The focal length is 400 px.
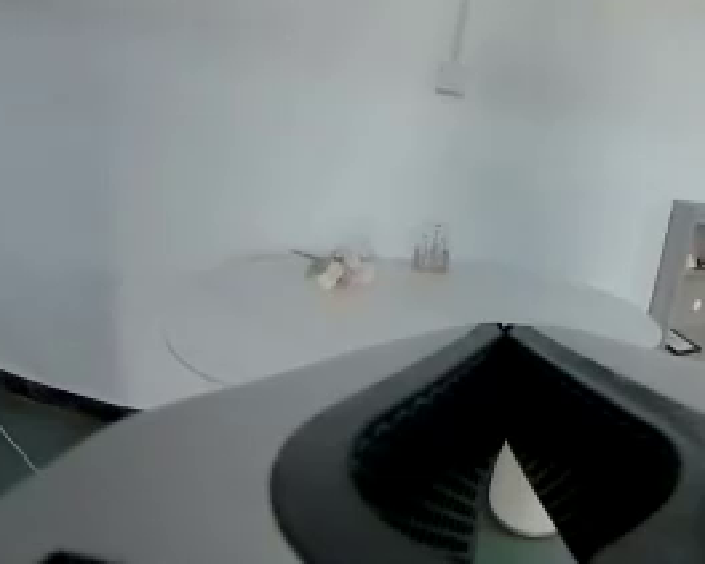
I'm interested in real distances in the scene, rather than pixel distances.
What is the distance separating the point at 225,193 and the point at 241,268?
0.814ft

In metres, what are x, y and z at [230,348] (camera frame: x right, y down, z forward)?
(-0.224, 0.127, 0.824)

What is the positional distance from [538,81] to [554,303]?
73.1 cm

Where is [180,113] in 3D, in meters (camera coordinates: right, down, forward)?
(-0.529, -0.445, 1.162)

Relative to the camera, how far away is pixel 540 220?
1307 millimetres

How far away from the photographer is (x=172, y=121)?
1.17 m

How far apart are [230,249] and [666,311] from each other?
66.06 inches

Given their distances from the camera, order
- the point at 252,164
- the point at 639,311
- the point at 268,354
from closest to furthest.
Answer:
the point at 268,354 < the point at 639,311 < the point at 252,164

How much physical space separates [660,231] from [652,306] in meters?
0.35

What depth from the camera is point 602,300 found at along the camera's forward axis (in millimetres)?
1086

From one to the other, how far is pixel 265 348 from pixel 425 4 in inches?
40.17

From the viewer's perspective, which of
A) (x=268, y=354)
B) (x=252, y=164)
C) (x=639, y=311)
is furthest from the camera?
(x=252, y=164)

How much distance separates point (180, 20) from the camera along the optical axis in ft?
3.46

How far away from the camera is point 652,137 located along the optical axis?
3.904 feet

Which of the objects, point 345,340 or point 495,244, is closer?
point 345,340

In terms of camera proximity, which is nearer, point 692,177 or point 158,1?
point 158,1

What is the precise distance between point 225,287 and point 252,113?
1.621 ft

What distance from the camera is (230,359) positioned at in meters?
0.79

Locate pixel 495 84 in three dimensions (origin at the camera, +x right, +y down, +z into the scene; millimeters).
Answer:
(426, -614, 1116)

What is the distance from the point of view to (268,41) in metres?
1.08

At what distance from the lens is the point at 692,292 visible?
146.3 centimetres

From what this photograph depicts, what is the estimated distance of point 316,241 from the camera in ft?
4.31

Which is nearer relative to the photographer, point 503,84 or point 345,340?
point 345,340
